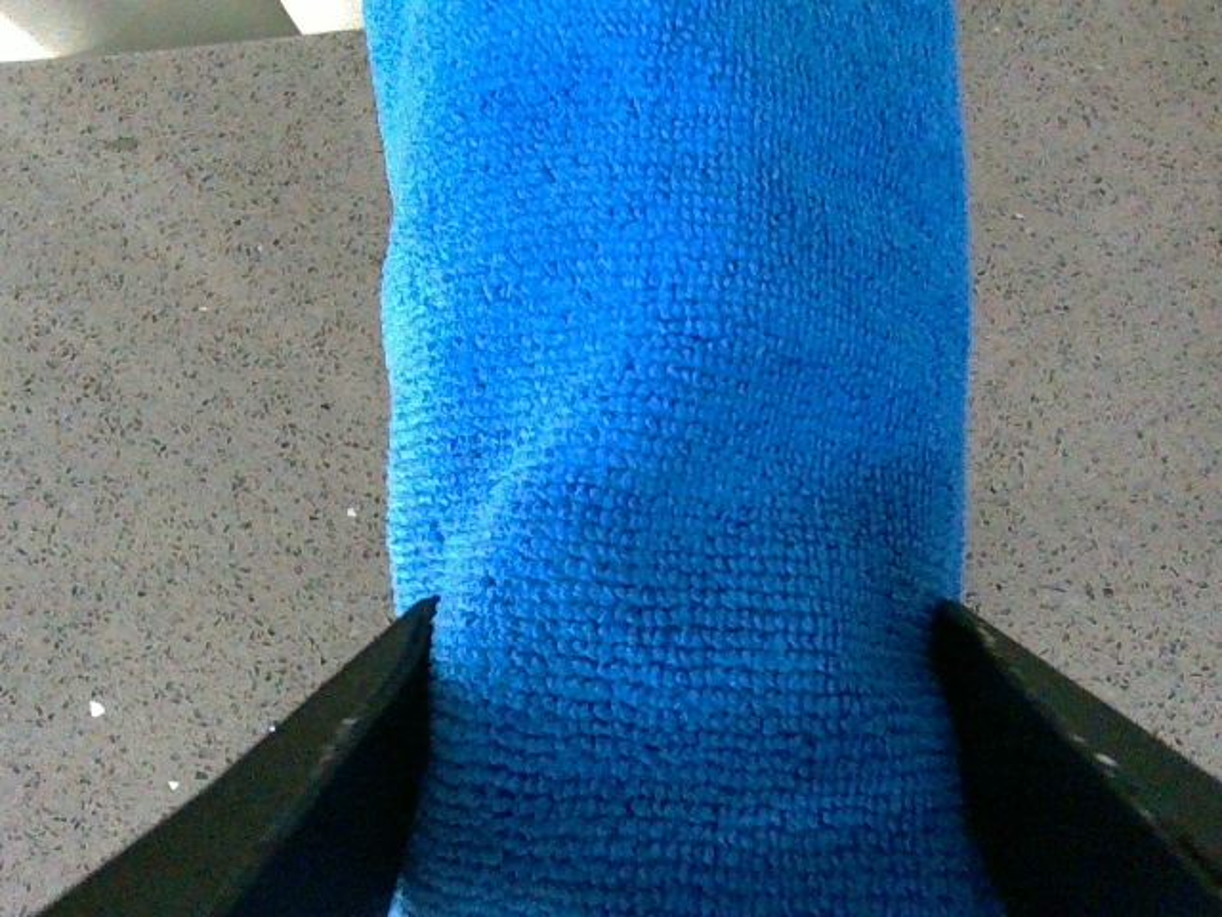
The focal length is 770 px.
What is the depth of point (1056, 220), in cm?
27.9
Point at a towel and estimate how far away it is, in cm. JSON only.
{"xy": [676, 319], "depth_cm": 9.0}
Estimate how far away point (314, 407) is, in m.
0.274
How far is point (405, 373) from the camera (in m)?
0.105
